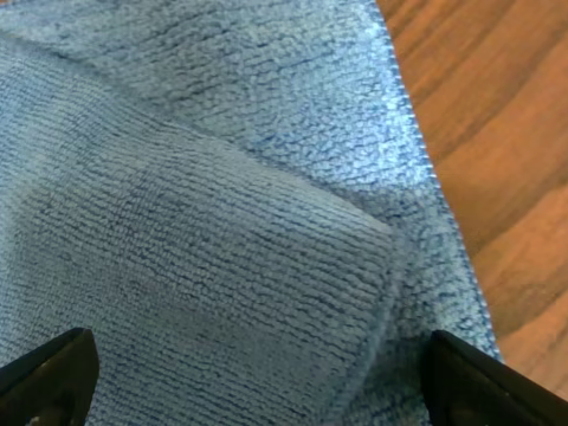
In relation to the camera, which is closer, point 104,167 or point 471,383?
point 471,383

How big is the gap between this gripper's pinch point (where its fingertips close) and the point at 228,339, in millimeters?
7

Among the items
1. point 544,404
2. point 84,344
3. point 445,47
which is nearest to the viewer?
point 544,404

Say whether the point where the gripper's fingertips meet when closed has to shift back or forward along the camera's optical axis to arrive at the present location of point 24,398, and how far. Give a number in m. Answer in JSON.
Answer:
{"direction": "back", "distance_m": 0.029}

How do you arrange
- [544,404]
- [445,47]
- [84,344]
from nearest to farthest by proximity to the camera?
[544,404]
[84,344]
[445,47]

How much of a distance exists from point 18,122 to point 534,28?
152 millimetres

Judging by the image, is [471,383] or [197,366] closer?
[471,383]

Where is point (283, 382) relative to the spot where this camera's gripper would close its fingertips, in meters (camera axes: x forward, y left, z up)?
(0.000, -0.008, -0.008)

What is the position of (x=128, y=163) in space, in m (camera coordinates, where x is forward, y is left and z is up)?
(0.106, 0.044, 0.014)

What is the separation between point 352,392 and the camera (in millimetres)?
94

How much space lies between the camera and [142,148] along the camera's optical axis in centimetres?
10.7

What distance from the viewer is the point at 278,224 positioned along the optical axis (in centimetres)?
10.0

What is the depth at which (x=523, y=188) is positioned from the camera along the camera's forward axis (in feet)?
0.34

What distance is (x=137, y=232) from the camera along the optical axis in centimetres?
10.1

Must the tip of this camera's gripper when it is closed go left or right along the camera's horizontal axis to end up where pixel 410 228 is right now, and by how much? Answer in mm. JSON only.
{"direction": "right", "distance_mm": 39}

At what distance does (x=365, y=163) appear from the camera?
0.10 metres

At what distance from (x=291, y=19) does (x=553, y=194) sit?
8.5 cm

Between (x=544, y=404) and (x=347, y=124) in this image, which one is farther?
(x=347, y=124)

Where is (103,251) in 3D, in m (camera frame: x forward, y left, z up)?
(0.101, 0.049, -0.011)

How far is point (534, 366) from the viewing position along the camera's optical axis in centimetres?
9.6

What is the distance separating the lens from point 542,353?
96 millimetres

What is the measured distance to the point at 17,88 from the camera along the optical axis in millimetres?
114

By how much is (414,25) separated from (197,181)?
0.08 m

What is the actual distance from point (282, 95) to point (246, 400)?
82 millimetres

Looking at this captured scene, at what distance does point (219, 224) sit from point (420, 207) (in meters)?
0.05

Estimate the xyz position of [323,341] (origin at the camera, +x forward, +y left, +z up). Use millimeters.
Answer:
(94, -9, -31)
